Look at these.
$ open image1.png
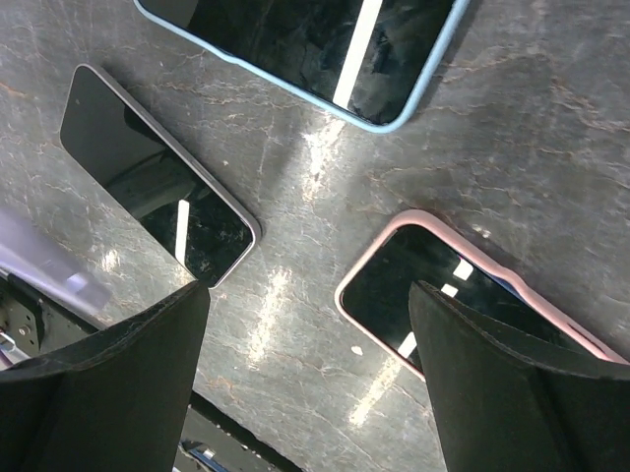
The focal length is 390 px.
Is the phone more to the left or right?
left

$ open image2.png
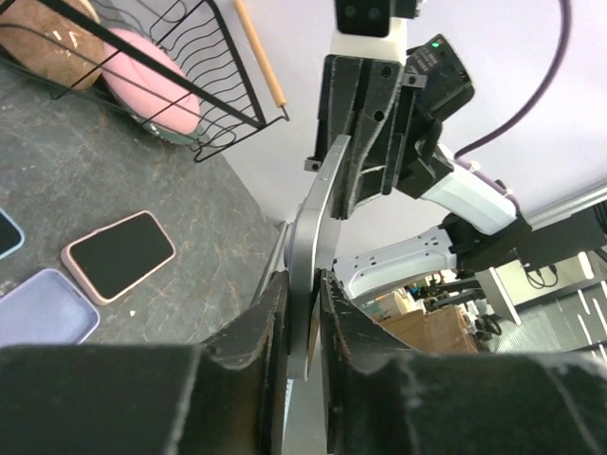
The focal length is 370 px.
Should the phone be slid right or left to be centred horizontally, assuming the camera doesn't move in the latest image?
right

